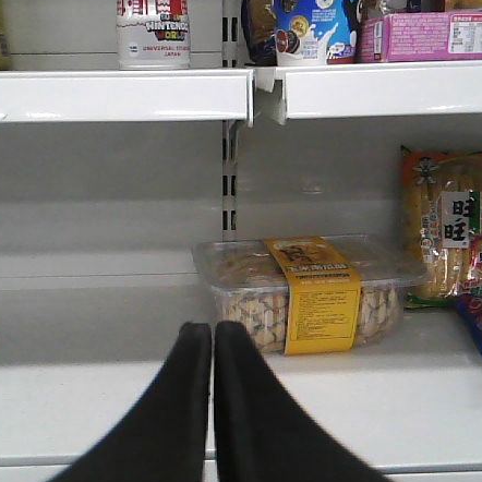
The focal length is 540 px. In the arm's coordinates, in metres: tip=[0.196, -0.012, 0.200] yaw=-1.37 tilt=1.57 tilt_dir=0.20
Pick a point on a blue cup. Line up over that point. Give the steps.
Blue cup: at (315, 20)
Spot straight below the gripper: below the image
Gap right in the image ≈ 0.090 m
Gap up in the image ≈ 0.378 m
Image right, in the arm's axes = (cos(yaw), sin(yaw)) = (cos(-1.37), sin(-1.37)) = (0.199, -0.980)
Image up, in the arm's axes = (-sin(yaw), cos(yaw)) = (0.980, 0.199)
Move = gap right × image right + gap up × image up = 0.090 × (0.199, -0.980) + 0.378 × (0.980, 0.199) = (0.388, -0.013) m
Goal = tip + move = (0.196, -0.012) + (0.388, -0.013) = (0.584, -0.025) m
Distance to move = √(0.388² + (-0.013)²) = 0.388 m
Lined up to begin with (within 0.02 m)? 0.388 ≥ 0.02, so no
